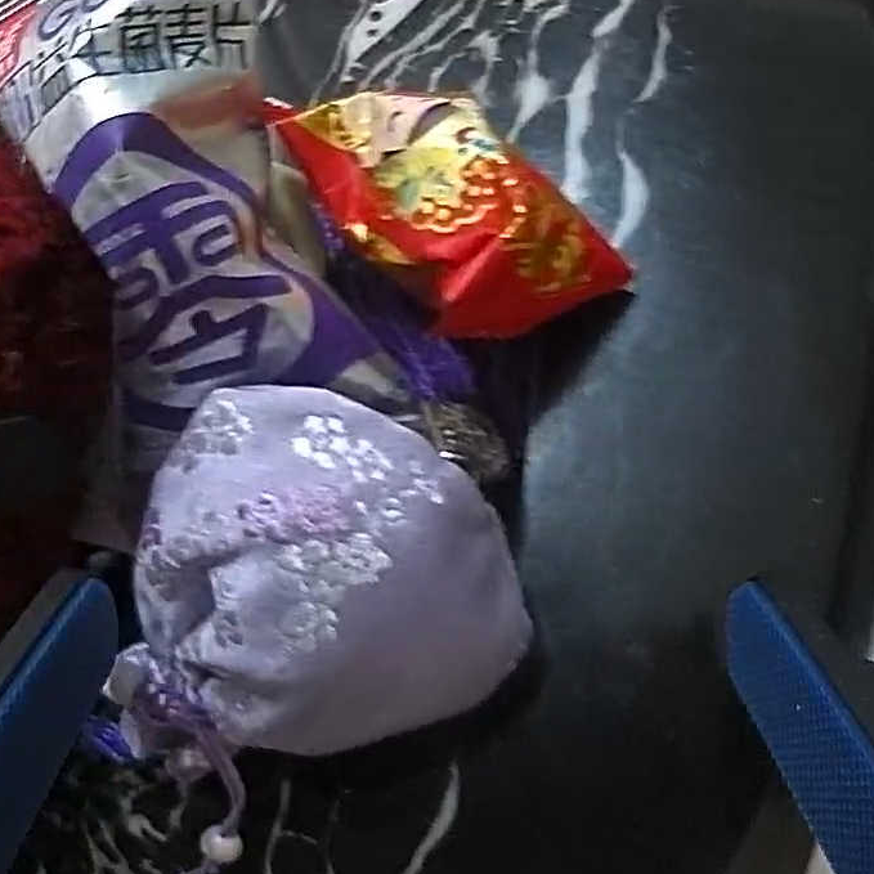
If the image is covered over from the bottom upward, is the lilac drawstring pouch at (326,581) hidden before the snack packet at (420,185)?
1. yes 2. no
1

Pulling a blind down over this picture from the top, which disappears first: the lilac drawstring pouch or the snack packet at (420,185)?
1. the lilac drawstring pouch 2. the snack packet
2

